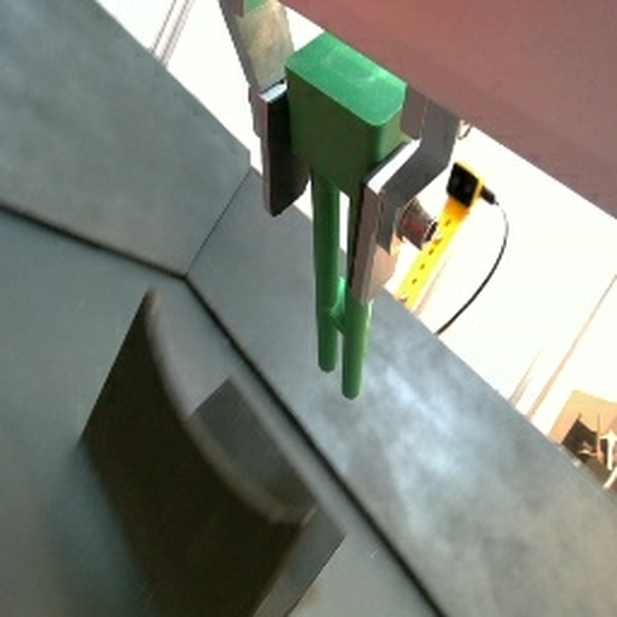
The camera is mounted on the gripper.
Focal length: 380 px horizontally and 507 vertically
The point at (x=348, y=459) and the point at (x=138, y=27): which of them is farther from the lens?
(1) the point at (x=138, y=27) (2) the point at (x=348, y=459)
1

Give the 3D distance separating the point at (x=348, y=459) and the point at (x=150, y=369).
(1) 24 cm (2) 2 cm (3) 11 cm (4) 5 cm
1

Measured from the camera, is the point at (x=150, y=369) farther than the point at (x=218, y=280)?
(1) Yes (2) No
2

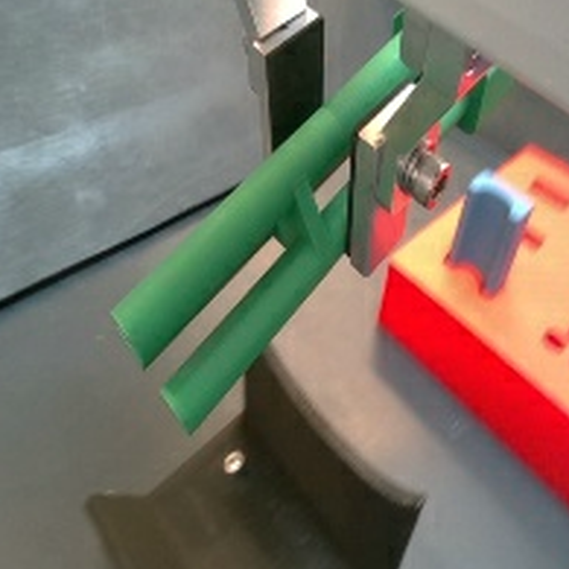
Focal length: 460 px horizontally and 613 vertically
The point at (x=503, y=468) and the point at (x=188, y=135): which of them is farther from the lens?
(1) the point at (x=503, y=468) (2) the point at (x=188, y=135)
2

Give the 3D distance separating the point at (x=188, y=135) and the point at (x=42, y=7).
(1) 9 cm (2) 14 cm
2

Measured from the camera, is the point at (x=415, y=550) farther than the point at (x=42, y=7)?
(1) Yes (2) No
2

